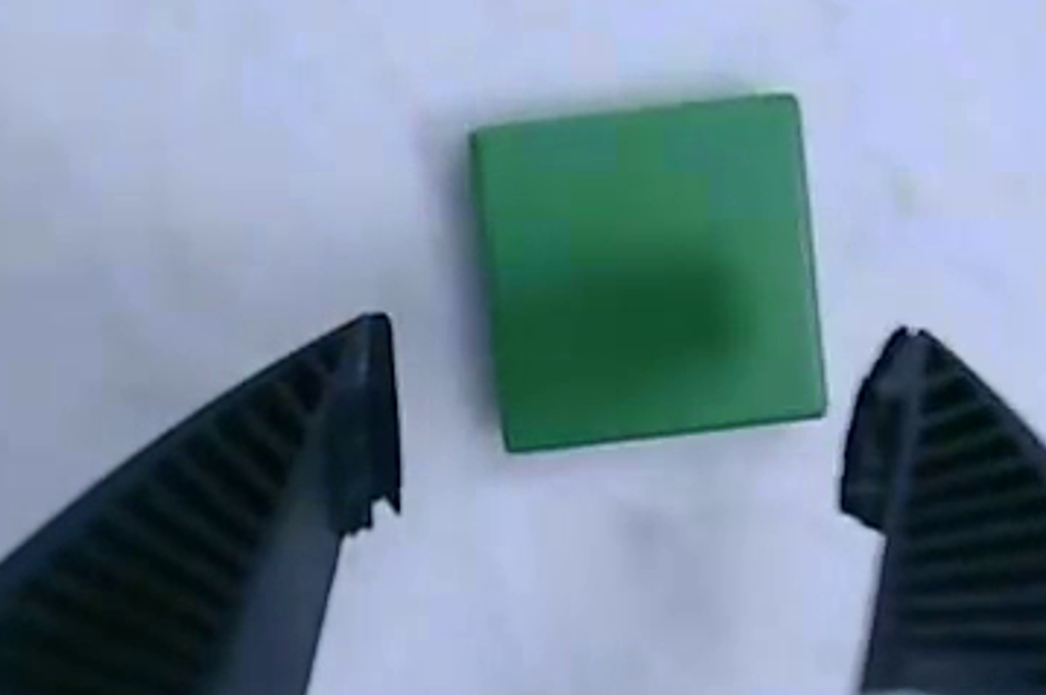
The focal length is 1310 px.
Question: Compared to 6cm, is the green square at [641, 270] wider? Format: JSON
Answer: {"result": false}

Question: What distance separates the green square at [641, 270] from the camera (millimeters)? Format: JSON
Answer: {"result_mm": 139}

